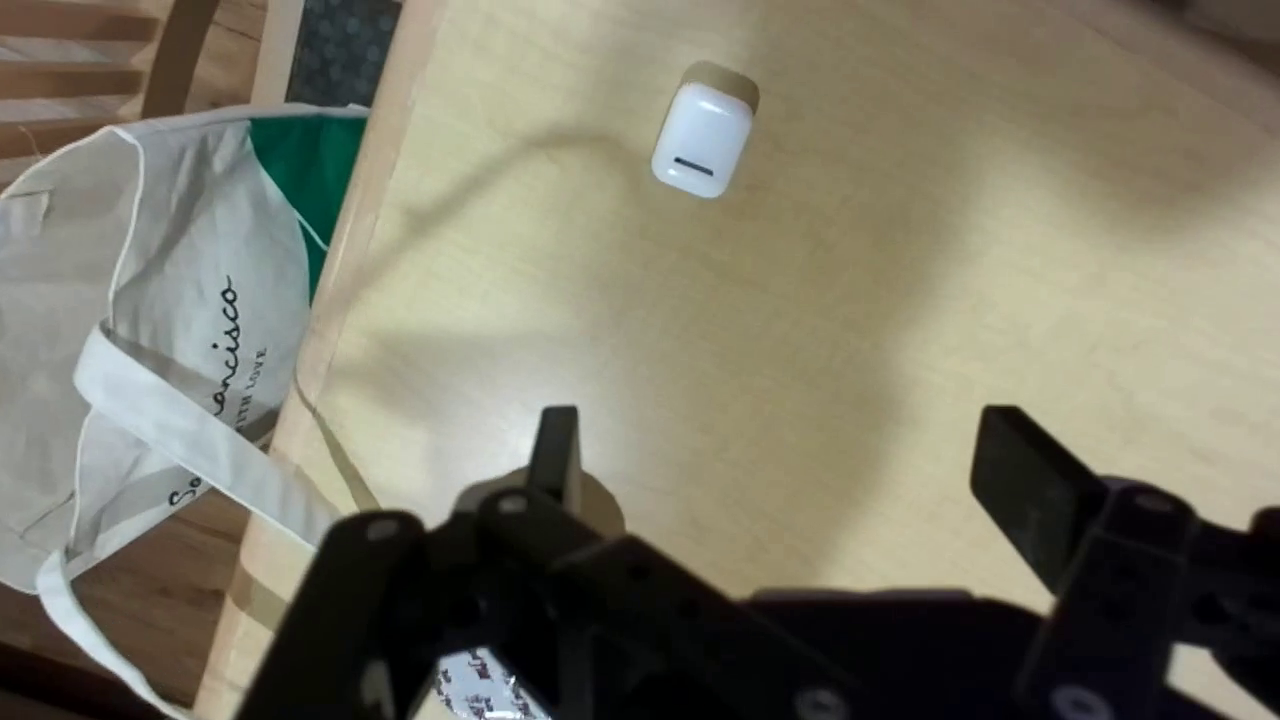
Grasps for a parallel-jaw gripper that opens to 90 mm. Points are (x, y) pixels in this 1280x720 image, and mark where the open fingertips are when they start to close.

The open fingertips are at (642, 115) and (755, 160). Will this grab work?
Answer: Yes

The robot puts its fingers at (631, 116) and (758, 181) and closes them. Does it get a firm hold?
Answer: Yes

